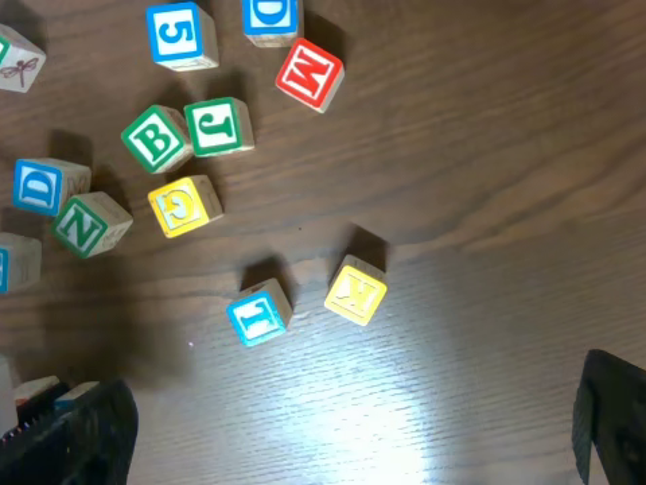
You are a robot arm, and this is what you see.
[request] Is point column 384, row 135 less than 5 inches away from where the picture was taken? Return a boolean.
[reply] False
[request] What's the z-distance of point column 421, row 225 from the camera?
[reply] 11.4 inches.
[request] please estimate depth for point column 32, row 391
[reply] 12.5 inches.
[request] In the actual world, point column 152, row 134 is how far from point column 384, row 135?
[reply] 5.6 inches.
[request] What's the distance to point column 152, row 134 from the camera position?
[reply] 10.4 inches.
